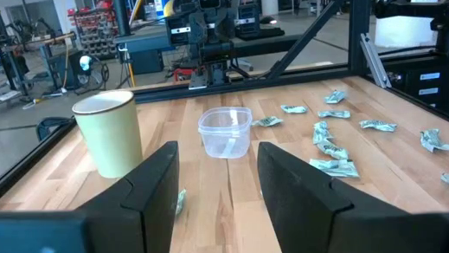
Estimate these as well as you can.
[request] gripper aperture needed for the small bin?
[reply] 75 millimeters
